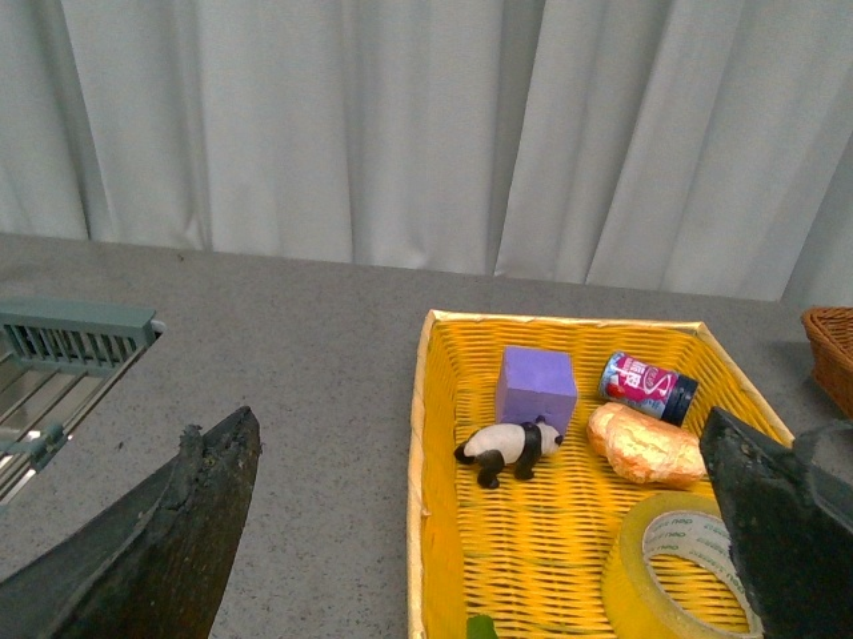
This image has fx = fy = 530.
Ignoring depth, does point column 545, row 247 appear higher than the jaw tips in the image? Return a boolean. true
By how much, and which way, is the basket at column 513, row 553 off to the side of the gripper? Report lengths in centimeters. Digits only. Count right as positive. +5.3
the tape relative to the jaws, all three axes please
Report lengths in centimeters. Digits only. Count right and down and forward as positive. [+16.5, +23.2, +16.7]
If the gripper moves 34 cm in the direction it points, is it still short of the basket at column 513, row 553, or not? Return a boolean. false
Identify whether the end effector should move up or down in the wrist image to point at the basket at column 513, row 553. down
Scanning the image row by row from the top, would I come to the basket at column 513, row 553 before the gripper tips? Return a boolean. false
